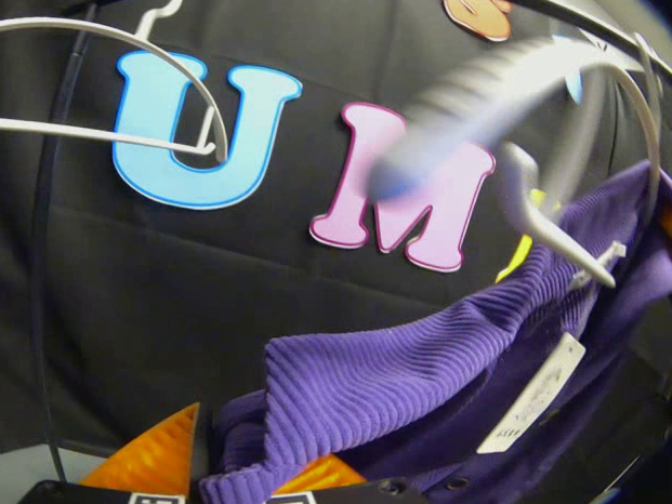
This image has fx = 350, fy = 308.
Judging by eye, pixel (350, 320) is 710 mm from the camera.
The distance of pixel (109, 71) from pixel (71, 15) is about 266 mm.
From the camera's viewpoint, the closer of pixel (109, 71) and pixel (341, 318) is pixel (109, 71).
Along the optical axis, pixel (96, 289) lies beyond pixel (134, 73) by 113 mm.
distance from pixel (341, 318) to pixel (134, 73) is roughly 659 mm
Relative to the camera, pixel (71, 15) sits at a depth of 202 mm.
